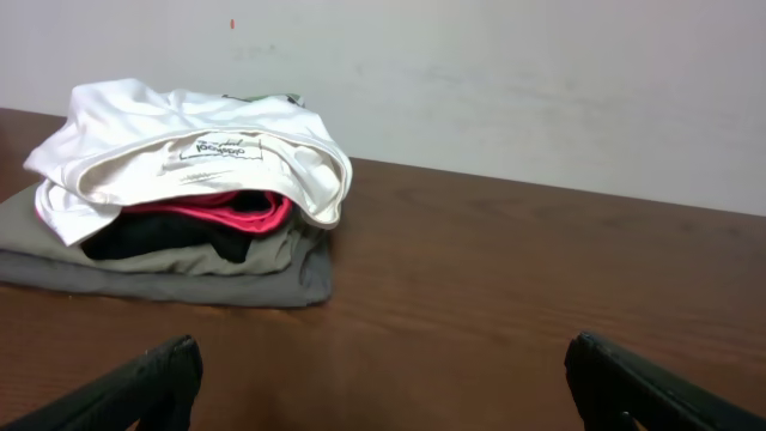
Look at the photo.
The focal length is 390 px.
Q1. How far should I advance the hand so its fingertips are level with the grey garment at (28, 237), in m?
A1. 0.181 meters

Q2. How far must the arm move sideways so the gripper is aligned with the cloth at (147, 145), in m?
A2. 0.169 meters to the left

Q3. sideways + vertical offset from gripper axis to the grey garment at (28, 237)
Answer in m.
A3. 0.269 meters to the left; 0.070 meters down

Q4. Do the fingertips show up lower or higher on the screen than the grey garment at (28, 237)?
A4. lower

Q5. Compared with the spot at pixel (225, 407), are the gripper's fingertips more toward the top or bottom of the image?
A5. top

